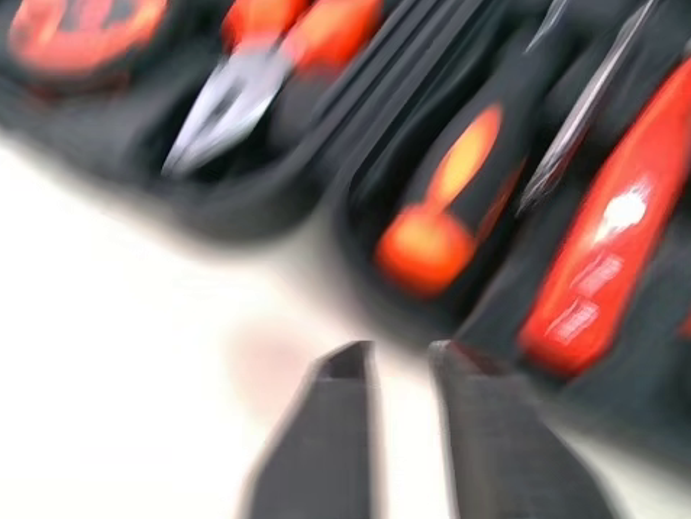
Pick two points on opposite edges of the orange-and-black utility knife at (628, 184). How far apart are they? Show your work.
Real span: about 1.9 cm
Edges: (600, 171), (673, 207)
Apparent span = sqrt((673 - 600)^2 + (207 - 171)^2) = 81 px
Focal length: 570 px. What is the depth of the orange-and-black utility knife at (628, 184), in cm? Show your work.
Distance = focal length * real span / apparent span = 570 * 1.9 / 81 = 13.4 cm
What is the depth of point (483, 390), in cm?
8.0
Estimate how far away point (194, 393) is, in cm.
14.1
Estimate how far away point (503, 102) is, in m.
0.15
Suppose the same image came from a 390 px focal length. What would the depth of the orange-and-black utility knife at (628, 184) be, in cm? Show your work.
Distance = focal length * real span / apparent span = 390 * 1.9 / 81 = 9.1 cm
